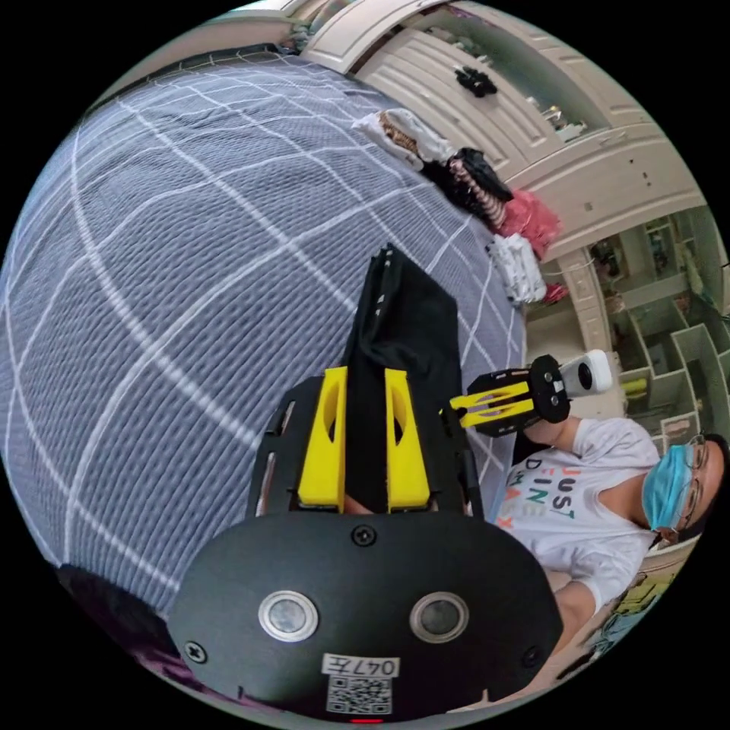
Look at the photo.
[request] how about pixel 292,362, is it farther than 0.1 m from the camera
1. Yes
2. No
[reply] 1
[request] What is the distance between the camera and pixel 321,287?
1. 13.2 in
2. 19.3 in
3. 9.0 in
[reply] 3
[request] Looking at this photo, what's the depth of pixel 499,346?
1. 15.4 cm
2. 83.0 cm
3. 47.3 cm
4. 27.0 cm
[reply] 3
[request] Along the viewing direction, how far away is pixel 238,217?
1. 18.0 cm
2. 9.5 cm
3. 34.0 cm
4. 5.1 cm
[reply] 1
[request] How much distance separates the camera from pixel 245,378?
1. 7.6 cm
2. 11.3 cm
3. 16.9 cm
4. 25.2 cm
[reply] 3
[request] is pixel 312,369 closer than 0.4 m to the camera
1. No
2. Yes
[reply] 2
